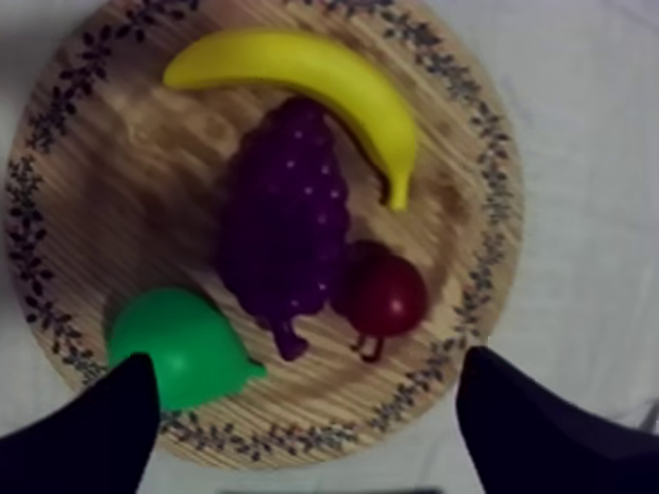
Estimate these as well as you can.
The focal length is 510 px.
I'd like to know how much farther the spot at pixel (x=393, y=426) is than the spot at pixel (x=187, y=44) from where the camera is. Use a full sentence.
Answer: The extra depth of the spot at pixel (x=393, y=426) over the spot at pixel (x=187, y=44) is 73 millimetres.
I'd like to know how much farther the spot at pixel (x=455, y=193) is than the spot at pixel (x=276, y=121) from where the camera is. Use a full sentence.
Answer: The extra depth of the spot at pixel (x=455, y=193) over the spot at pixel (x=276, y=121) is 47 millimetres.
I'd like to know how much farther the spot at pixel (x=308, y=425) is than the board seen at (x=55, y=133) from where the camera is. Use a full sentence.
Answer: The extra depth of the spot at pixel (x=308, y=425) over the board seen at (x=55, y=133) is 70 millimetres.
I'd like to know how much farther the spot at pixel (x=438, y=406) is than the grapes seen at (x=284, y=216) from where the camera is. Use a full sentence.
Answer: The extra depth of the spot at pixel (x=438, y=406) over the grapes seen at (x=284, y=216) is 106 millimetres.
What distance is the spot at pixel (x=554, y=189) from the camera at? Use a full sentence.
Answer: The distance from the camera to the spot at pixel (x=554, y=189) is 351 millimetres.
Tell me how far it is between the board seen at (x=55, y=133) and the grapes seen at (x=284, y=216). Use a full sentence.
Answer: A straight line from the board seen at (x=55, y=133) to the grapes seen at (x=284, y=216) would be 140 millimetres long.
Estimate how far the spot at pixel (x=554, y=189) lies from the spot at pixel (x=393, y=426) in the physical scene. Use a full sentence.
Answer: Measured in 3D, the distance from the spot at pixel (x=393, y=426) to the spot at pixel (x=554, y=189) is 207 millimetres.
